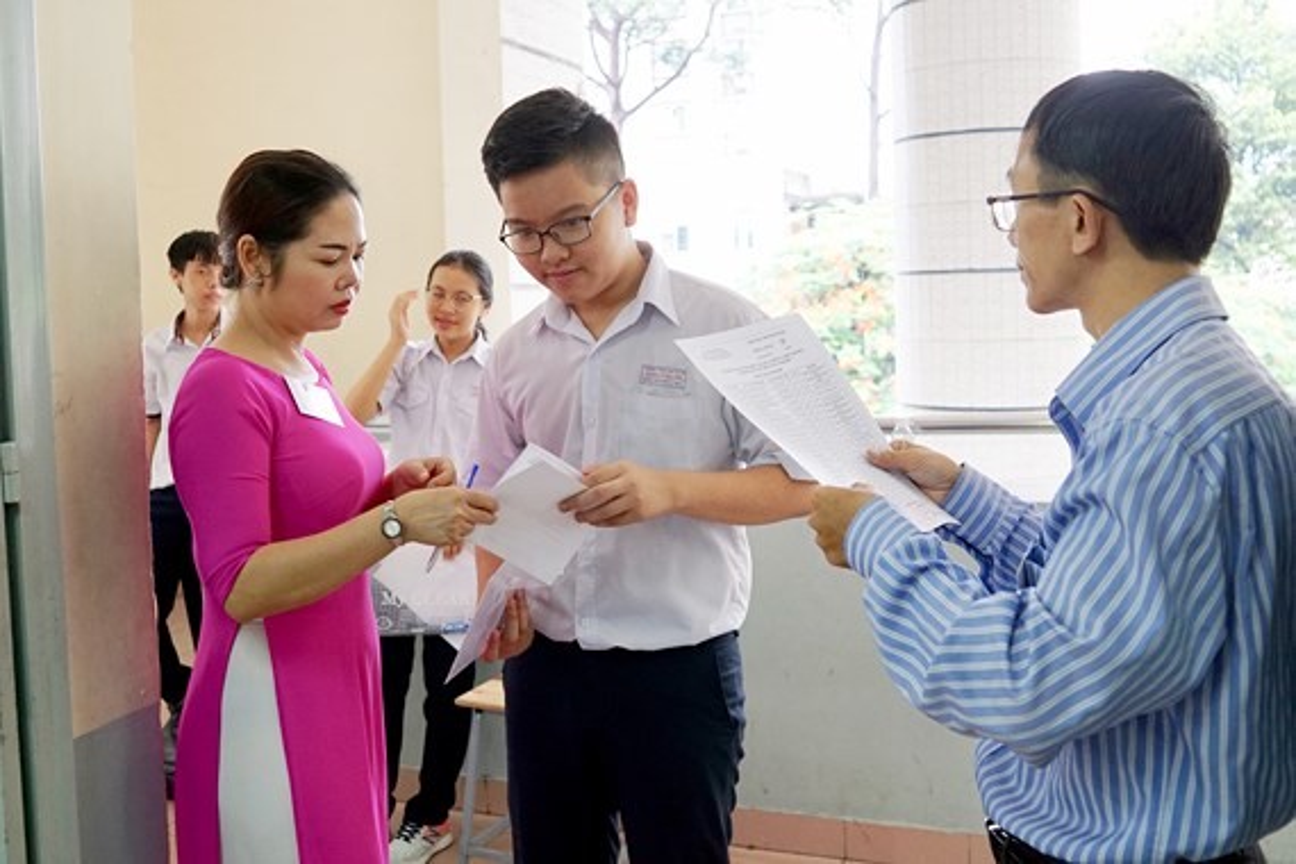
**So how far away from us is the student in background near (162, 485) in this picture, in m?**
4.66

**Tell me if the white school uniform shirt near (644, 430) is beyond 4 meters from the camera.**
No

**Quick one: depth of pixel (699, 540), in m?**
2.59

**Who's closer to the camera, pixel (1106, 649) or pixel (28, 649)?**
pixel (1106, 649)

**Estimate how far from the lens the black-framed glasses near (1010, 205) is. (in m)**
2.10

